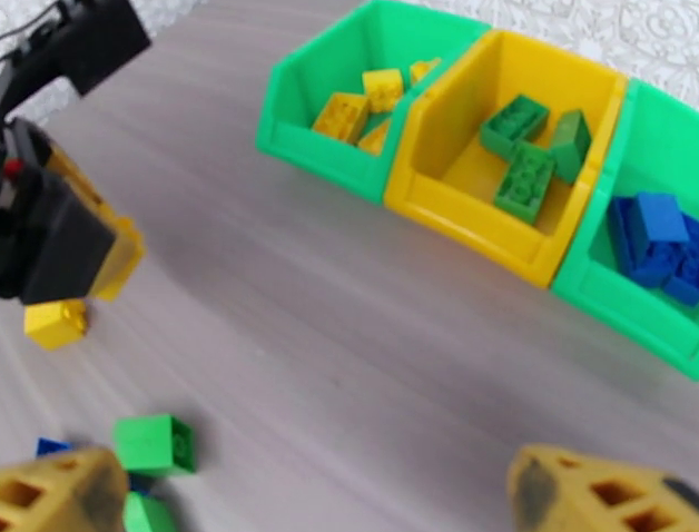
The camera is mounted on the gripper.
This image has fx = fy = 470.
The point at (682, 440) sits 21 cm from the camera.
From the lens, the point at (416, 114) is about 28 cm away.
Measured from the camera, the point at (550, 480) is 8 cm away.
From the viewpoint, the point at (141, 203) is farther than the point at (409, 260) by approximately 6 cm.
